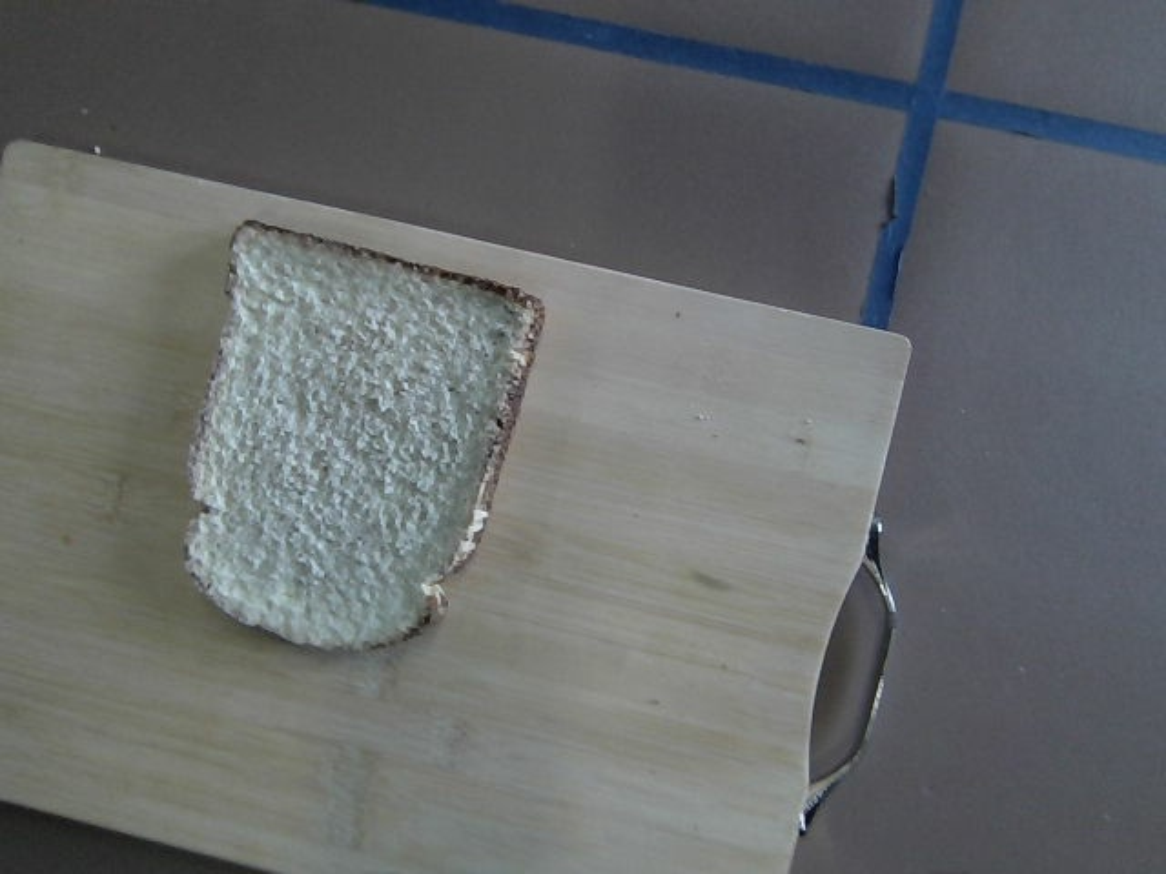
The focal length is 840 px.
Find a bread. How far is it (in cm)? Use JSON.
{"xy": [370, 377], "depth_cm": 29.8}
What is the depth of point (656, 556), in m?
0.299
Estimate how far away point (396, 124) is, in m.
0.318
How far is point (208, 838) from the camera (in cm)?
30.9
